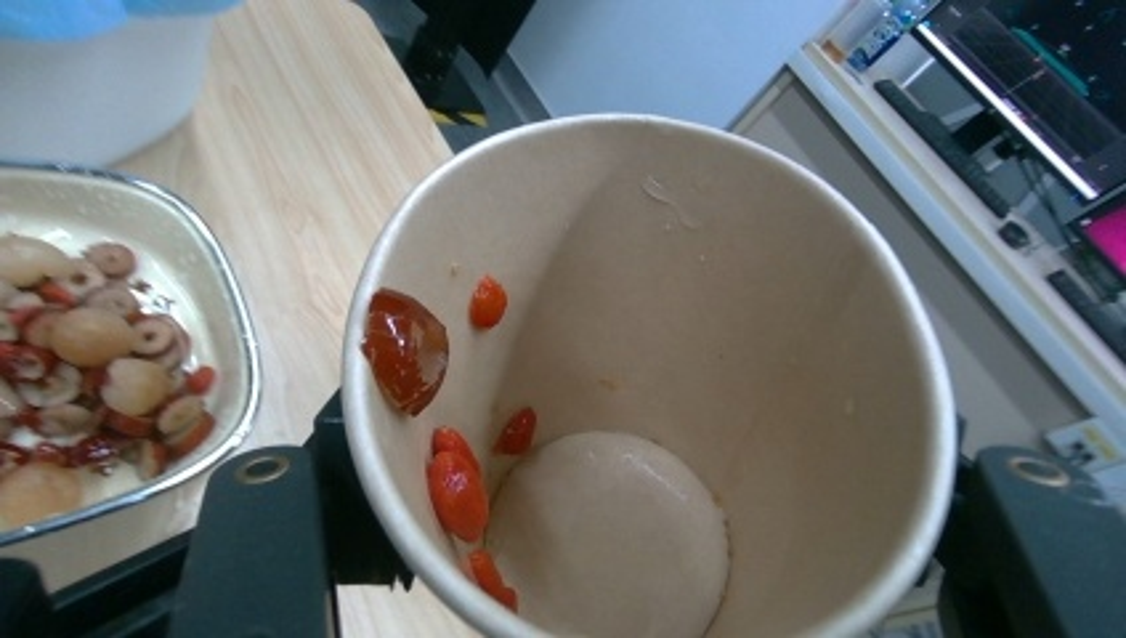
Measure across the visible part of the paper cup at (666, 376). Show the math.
Real size ≈ 7.6 cm
Edges: (346, 376), (946, 376)
Size in the image = 946 - 346 = 600 px
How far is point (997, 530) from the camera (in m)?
0.061
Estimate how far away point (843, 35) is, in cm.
128.9
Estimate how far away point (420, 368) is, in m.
0.082
